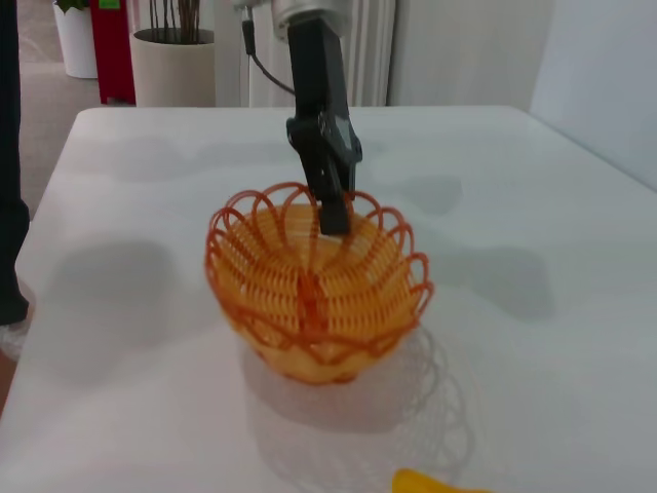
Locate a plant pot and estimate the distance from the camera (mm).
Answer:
(183, 64), 2237 mm

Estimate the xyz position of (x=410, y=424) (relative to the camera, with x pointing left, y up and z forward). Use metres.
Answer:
(-0.040, -0.096, 0.338)

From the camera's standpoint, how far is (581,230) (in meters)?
0.560

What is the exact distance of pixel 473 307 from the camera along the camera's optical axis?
0.441m

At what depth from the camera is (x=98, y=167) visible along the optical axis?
2.047 feet

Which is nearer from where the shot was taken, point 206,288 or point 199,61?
point 206,288

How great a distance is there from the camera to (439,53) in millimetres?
1386

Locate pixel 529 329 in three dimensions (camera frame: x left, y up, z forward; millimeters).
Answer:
(-131, -55, 422)

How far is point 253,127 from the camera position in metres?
0.761

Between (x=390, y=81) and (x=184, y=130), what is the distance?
1.213 metres

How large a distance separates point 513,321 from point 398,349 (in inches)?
3.56

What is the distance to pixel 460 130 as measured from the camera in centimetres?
79.6

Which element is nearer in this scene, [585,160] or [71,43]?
[585,160]

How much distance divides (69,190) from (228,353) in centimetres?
28.8

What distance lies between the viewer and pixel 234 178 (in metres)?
0.619

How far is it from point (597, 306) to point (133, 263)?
1.119ft

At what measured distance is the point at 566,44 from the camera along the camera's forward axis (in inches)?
31.47

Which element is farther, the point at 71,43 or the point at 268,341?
the point at 71,43
